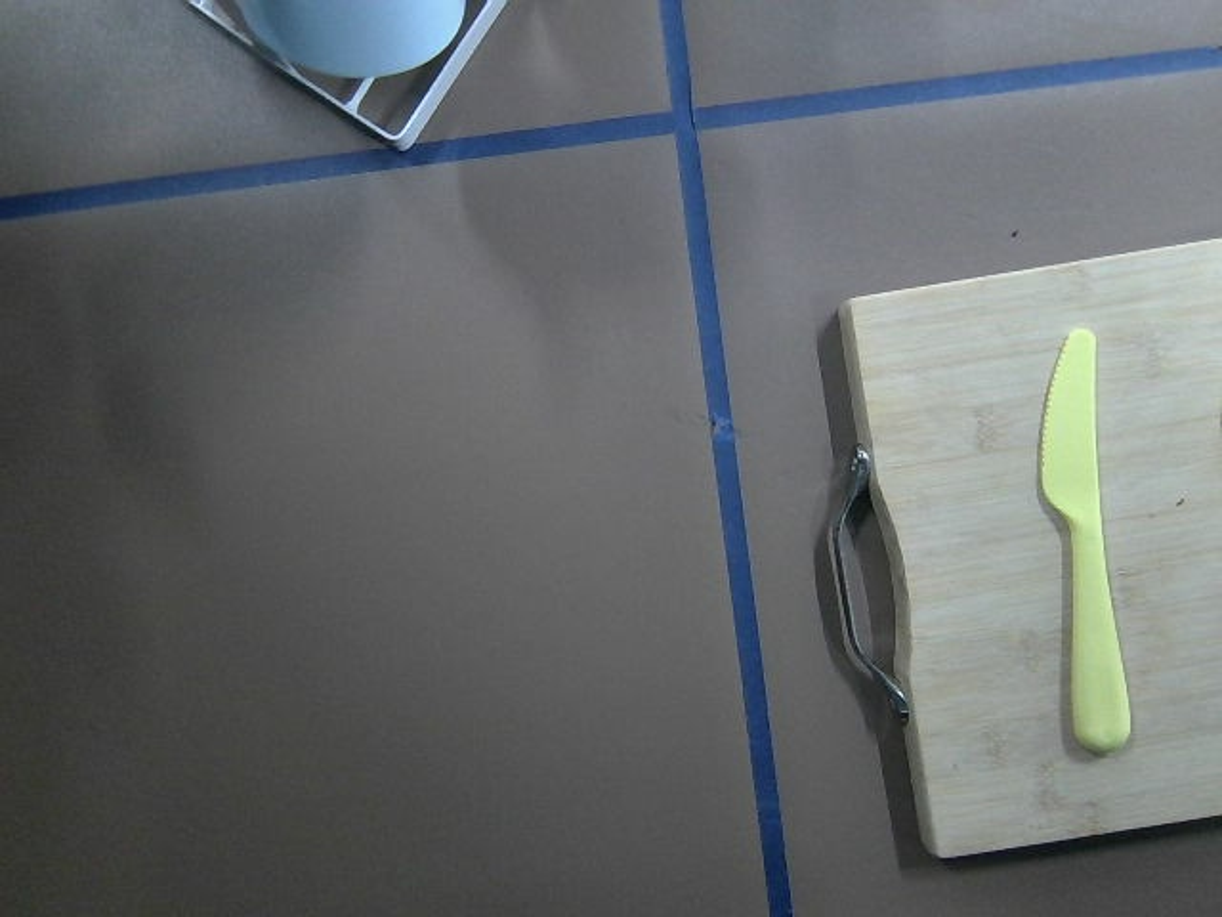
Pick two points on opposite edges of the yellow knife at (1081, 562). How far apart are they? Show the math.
Real size ≈ 17.0 cm
Edges: (1062, 344), (1099, 753)
Apparent size = √((1099 - 1062)² + (753 - 344)²) = 411 px
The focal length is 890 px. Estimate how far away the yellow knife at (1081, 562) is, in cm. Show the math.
Distance from the camera = focal length · real size / apparent size = 890 · 17.0 / 411 = 36.8 cm
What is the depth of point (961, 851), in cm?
36.9
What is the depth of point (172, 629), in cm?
38.7
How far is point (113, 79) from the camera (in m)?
0.393
